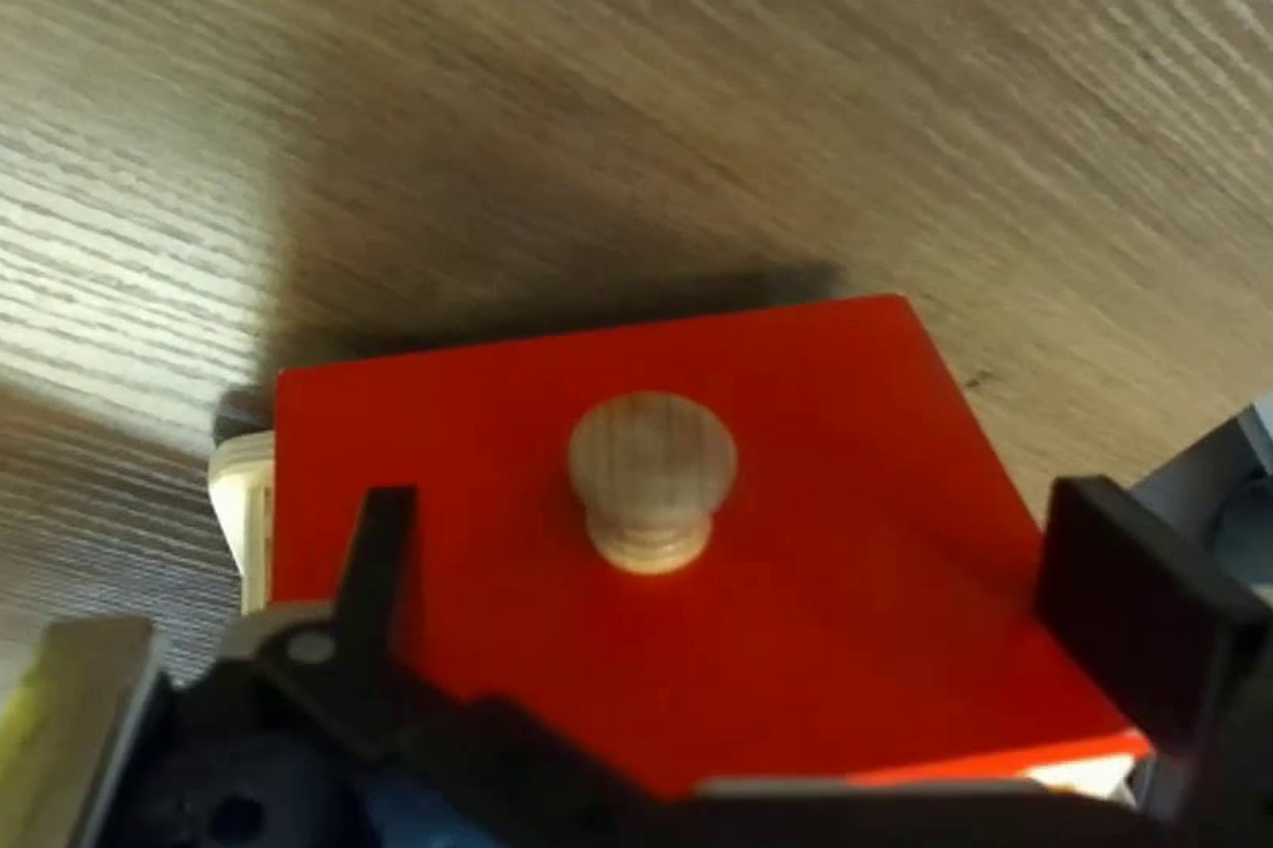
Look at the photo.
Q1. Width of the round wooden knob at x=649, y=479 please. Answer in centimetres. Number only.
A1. 2.4

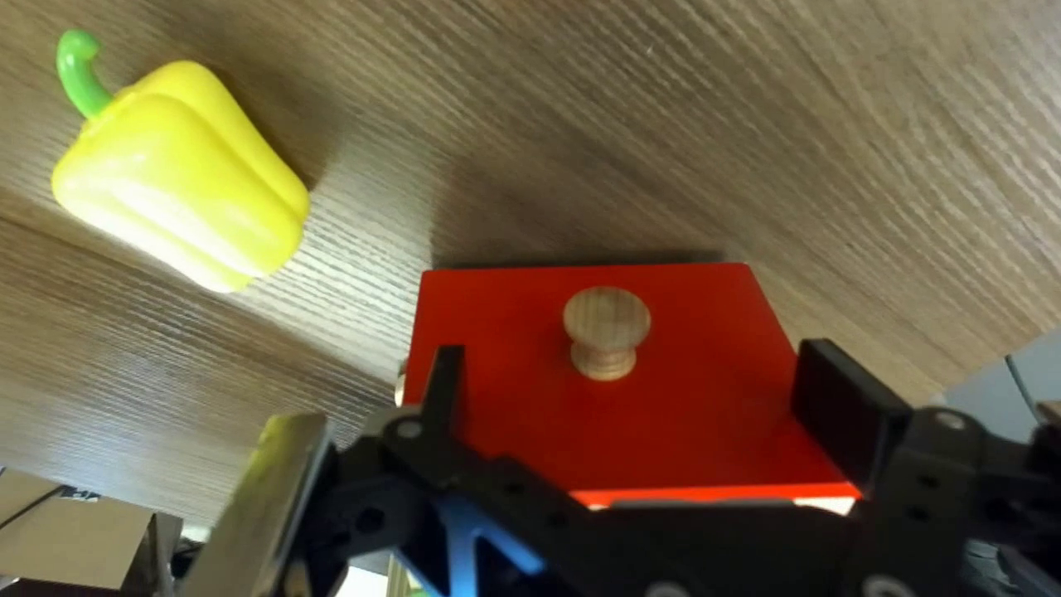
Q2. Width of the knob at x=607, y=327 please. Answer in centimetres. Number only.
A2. 2.2

